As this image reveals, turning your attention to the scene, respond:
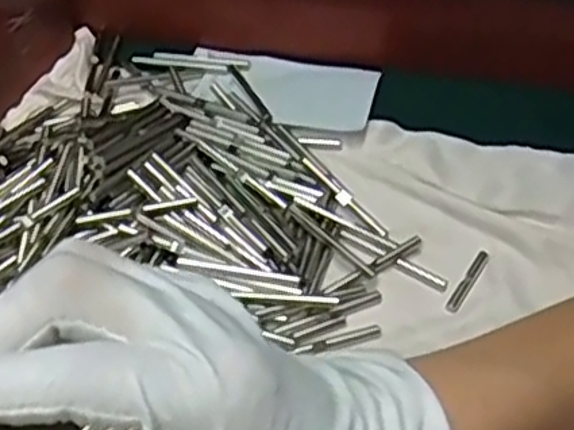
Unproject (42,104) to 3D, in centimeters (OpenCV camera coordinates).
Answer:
(-12.7, -5.7, 44.5)

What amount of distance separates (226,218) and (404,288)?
0.279ft

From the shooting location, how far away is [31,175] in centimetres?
39.3

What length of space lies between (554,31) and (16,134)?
0.284 meters

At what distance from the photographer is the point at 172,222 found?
0.377 meters

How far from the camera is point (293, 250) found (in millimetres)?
379

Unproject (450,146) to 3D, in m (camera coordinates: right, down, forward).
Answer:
(0.082, -0.034, 0.426)

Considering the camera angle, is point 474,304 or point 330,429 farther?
point 474,304

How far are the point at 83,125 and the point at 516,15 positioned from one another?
9.21 inches

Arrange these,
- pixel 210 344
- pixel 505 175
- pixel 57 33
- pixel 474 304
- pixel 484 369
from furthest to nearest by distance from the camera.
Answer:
1. pixel 57 33
2. pixel 505 175
3. pixel 474 304
4. pixel 484 369
5. pixel 210 344

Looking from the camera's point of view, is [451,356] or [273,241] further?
[273,241]

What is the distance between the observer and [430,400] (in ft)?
0.838

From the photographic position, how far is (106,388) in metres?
0.194

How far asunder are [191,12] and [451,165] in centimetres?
17.6

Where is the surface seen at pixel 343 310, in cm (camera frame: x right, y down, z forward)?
(2.4, 4.1, 36.6)

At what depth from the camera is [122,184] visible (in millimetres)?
387

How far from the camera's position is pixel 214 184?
39.2 centimetres

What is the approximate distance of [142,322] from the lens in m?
0.211

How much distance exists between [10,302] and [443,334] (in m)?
0.202

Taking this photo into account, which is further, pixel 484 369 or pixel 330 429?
pixel 484 369

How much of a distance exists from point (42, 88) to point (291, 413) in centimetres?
29.7

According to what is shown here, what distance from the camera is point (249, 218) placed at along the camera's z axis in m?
0.384

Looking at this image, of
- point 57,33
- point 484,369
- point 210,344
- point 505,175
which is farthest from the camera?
point 57,33
